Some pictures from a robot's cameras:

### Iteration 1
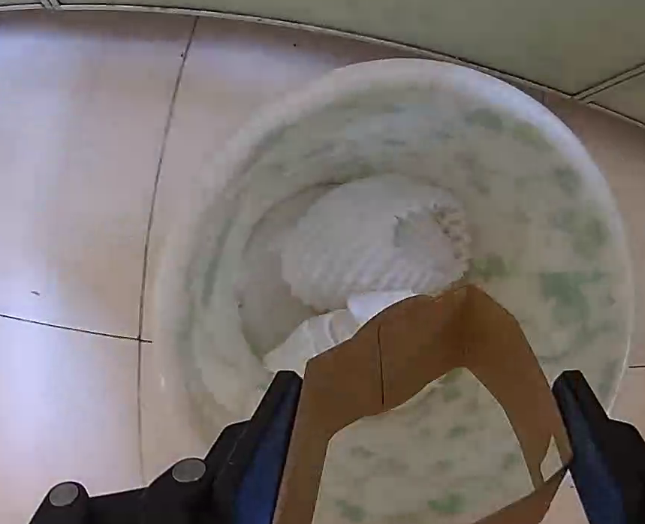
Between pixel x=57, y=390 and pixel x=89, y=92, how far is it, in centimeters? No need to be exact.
roughly 18 centimetres

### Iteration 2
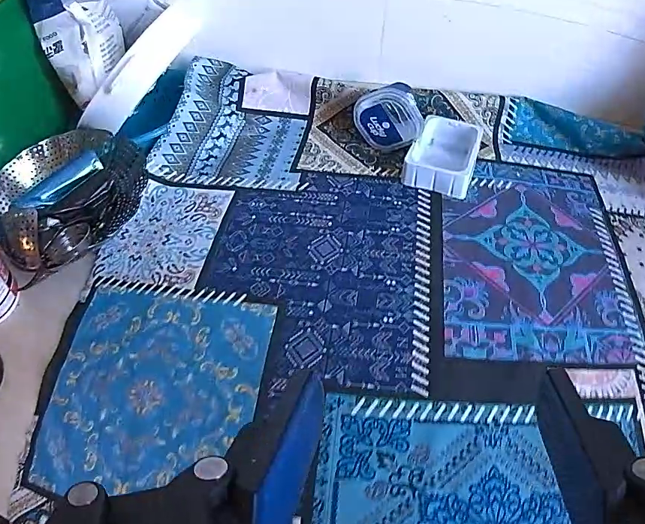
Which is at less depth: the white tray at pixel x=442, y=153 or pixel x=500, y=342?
pixel x=500, y=342
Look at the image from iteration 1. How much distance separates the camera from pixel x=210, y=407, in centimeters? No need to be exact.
roughly 26 centimetres
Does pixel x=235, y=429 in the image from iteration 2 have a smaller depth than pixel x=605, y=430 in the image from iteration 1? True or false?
false
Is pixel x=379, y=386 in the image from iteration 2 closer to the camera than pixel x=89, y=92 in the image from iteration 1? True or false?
false
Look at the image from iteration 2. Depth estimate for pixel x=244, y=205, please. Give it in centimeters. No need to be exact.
roughly 48 centimetres
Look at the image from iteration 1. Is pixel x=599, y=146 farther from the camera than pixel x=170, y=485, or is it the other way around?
pixel x=599, y=146
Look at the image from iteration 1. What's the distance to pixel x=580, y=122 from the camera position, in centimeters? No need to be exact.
roughly 28 centimetres
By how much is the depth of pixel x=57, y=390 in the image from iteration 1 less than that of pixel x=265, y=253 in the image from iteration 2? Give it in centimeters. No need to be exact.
17 centimetres
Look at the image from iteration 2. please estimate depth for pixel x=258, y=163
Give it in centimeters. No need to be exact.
roughly 52 centimetres
